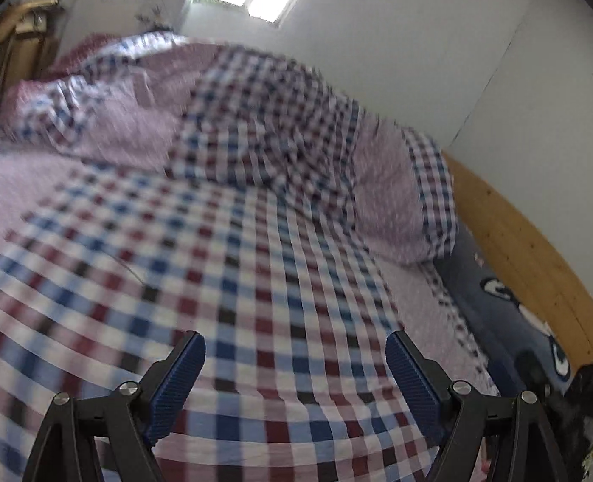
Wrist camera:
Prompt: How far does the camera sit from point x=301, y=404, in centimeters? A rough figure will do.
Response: 24 centimeters

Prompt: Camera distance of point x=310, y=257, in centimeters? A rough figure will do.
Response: 49 centimeters

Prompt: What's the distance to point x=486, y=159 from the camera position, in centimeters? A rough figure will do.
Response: 109 centimeters

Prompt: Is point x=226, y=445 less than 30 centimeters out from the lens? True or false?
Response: true

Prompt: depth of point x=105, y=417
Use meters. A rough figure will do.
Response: 0.05 meters

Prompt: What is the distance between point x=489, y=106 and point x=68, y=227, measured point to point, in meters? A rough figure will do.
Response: 1.86 meters

